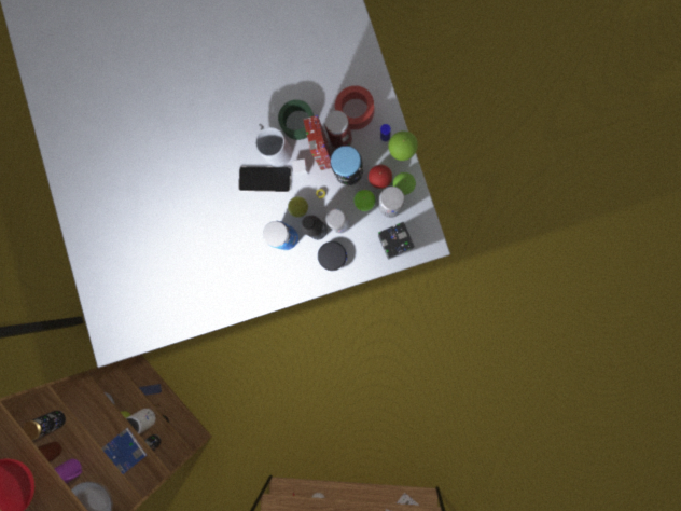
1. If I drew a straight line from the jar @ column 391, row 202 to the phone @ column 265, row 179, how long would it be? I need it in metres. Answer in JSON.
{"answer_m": 0.40}
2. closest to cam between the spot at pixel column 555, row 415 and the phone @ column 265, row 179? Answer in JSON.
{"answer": "phone @ column 265, row 179"}
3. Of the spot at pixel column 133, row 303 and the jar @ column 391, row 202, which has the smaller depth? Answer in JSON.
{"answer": "jar @ column 391, row 202"}
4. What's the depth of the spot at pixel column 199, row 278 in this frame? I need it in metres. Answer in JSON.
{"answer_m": 1.26}
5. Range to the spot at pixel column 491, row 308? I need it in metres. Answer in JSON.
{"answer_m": 2.01}
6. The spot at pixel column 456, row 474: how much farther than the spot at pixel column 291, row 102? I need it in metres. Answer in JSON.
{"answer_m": 0.78}
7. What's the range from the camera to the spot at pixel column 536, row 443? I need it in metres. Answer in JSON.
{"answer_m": 1.96}
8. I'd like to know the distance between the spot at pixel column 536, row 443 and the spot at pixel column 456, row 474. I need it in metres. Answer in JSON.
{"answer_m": 0.40}
